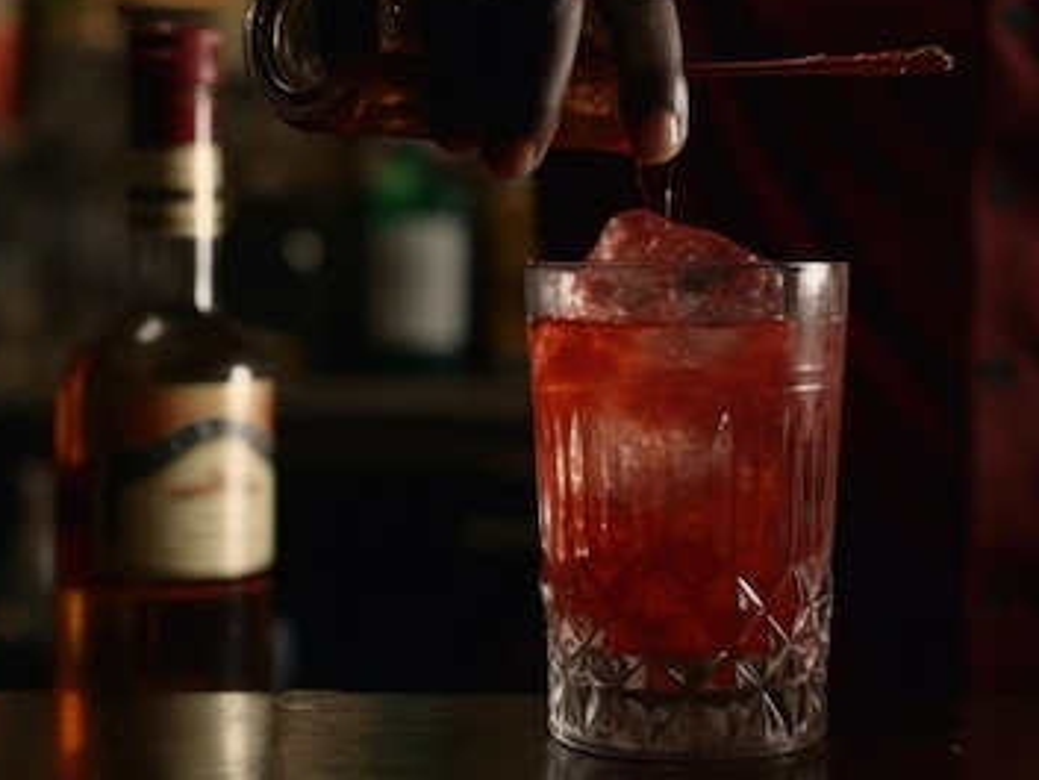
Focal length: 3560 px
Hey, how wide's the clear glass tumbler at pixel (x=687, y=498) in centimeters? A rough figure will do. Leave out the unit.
8
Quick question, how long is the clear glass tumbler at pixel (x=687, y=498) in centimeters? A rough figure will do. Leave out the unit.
13
